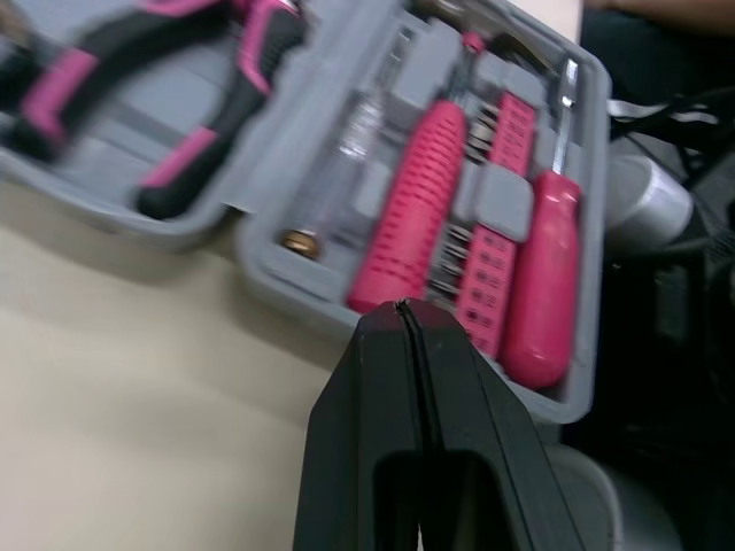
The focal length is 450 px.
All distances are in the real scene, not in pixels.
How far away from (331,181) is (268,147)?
0.022 m

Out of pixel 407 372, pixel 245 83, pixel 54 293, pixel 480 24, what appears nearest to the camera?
pixel 407 372

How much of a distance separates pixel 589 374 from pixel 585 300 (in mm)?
27

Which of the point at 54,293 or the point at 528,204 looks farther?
the point at 528,204

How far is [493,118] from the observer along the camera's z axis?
18.4 centimetres

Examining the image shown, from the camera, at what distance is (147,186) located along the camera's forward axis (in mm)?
117

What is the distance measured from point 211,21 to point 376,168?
74 mm

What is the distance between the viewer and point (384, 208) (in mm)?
146

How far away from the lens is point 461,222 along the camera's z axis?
15.5 centimetres

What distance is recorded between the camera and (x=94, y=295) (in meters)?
0.118

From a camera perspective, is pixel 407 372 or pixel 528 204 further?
pixel 528 204

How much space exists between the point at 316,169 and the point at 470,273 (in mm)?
58

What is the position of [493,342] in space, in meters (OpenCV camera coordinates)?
(0.038, 0.020, 0.136)

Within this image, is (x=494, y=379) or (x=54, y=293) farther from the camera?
(x=54, y=293)

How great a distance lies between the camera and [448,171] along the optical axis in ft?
0.513

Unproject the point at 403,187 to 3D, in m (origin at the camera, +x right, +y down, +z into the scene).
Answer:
(0.012, -0.029, 0.147)

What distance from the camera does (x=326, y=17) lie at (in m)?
0.165

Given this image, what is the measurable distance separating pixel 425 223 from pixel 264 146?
54mm

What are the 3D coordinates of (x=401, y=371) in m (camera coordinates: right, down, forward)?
(0.005, 0.014, 0.066)

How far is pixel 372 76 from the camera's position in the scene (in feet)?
0.541

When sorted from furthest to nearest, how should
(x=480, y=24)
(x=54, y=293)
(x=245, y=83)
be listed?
1. (x=480, y=24)
2. (x=245, y=83)
3. (x=54, y=293)

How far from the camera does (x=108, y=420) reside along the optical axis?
0.111 m

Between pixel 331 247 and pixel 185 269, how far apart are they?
0.041 meters
